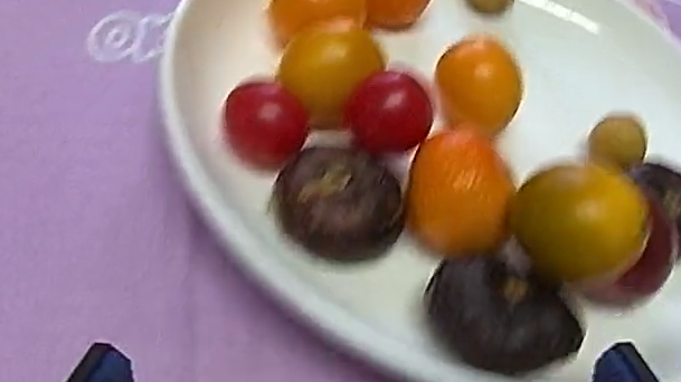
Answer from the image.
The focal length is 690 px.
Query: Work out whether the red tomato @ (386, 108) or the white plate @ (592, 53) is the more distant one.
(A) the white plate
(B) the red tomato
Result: A
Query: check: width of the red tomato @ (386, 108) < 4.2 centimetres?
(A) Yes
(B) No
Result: A
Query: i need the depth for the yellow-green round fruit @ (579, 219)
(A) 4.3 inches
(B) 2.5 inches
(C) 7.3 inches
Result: C
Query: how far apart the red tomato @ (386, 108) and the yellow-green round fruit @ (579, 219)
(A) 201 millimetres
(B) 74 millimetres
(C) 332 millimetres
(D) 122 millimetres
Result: B
